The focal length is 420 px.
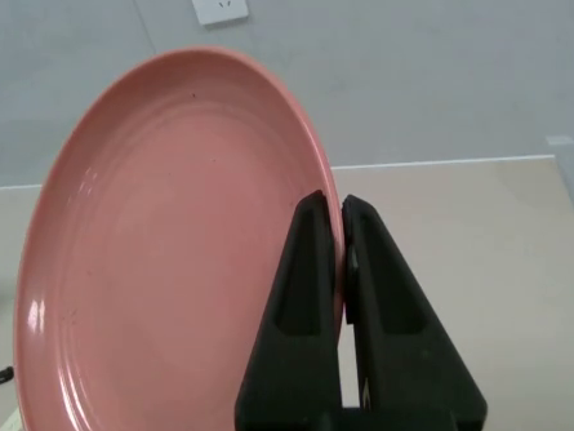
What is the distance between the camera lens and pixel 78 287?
0.186 meters

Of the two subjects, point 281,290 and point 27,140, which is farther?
point 27,140

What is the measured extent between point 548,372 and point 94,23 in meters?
0.801

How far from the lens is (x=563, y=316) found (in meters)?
0.390

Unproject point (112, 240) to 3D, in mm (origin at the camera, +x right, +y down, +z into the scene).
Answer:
(-74, 11, 183)

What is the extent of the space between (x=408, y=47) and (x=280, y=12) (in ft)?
0.620

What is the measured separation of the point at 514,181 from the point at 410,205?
0.485ft

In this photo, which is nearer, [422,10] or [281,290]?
[281,290]

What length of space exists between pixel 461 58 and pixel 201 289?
549 mm

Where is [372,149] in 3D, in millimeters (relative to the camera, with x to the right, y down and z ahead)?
(141, -110, 698)

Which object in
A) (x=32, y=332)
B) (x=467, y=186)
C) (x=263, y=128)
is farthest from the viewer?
(x=467, y=186)

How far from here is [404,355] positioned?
0.073 metres

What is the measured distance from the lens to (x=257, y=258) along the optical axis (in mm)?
144

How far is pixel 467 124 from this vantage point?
0.622 m

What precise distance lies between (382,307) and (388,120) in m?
0.613

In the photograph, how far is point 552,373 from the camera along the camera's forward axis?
0.350 m

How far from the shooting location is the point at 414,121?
645mm

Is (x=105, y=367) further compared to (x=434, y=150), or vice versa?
(x=434, y=150)

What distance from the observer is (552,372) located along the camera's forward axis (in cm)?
35.1

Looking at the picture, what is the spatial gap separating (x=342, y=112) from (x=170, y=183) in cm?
54.2

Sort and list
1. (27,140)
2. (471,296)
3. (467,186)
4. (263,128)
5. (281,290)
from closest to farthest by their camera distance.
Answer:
(281,290), (263,128), (471,296), (467,186), (27,140)

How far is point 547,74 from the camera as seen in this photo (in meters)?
0.546

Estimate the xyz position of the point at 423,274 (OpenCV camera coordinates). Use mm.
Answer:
(158, 68, 482)
